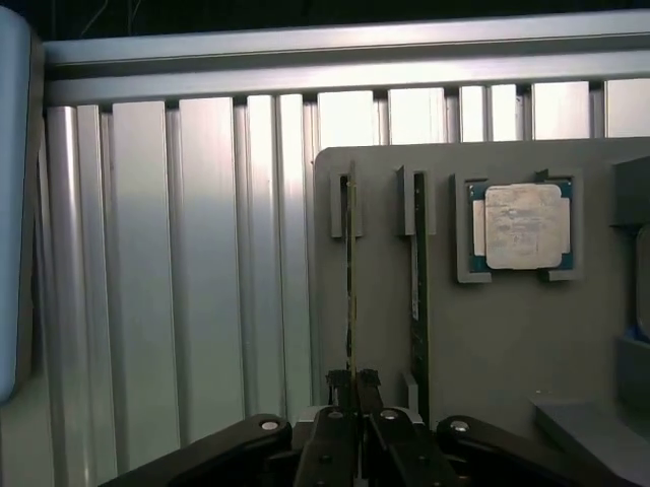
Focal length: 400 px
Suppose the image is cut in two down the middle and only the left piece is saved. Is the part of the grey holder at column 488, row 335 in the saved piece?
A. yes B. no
B
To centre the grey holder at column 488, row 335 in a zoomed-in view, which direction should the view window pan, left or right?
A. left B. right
B
